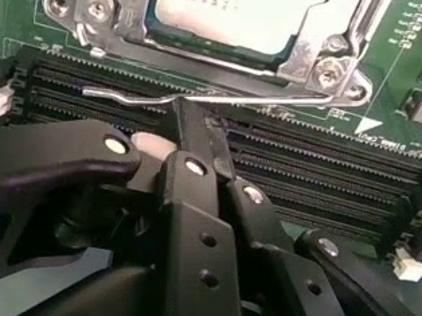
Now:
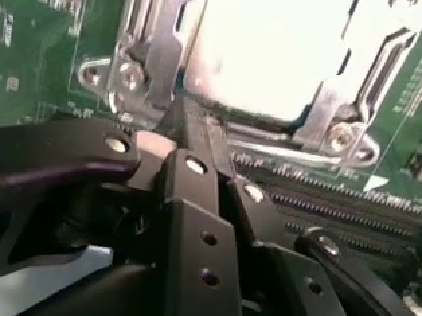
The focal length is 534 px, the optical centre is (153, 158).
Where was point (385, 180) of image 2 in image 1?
[378, 122]
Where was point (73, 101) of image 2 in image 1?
[40, 36]
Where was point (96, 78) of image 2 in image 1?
[63, 9]
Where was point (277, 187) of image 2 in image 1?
[262, 130]
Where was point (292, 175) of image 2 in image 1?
[277, 116]
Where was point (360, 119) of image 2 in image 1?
[351, 52]
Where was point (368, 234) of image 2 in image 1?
[360, 181]
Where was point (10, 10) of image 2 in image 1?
out of view
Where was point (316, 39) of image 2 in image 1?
out of view
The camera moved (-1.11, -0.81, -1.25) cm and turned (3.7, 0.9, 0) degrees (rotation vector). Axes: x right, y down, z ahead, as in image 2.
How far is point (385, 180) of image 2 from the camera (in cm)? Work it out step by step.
In image 1: (378, 122)
Lens distortion: small
Without the rotation = (378, 122) rotated by (-3.7, -0.9, 0) degrees = (368, 157)
Disparity in y = 157 - 180 = -23 px
Pixels from centre = 157 - 158 = -1 px
Depth = (focal length * move down - pixels from centre * move ahead) / disparity = (534 * (-0.81) - (-1) * (-1.25)) / (-23) = (-432.54 - 1.25) / (-23) = -433.79 / (-23) = 18.9 cm
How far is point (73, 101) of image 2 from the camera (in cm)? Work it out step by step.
In image 1: (40, 36)
Lens distortion: small
Without the rotation = (40, 36) rotated by (-3.7, -0.9, 0) degrees = (33, 71)
Disparity in x = 33 - 73 = -40 px
Pixels from centre = 33 - 153 = -120 px
Depth = (focal length * move right - pixels from centre * move ahead) / disparity = (534 * (-1.11) - (-120) * (-1.25)) / (-40) = (-592.74 - 150) / (-40) = -742.74 / (-40) = 18.6 cm
